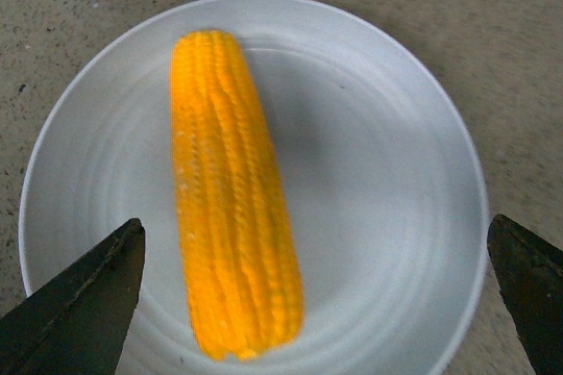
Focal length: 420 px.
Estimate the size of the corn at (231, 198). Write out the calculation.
Actual span ≈ 15.3 cm
Endpoints: (208, 32), (253, 358)
Span in the image = √((253 - 208)² + (358 - 32)²) = 329 px
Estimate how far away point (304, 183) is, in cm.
22.5
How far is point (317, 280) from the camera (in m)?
0.210
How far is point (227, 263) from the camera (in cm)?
16.9
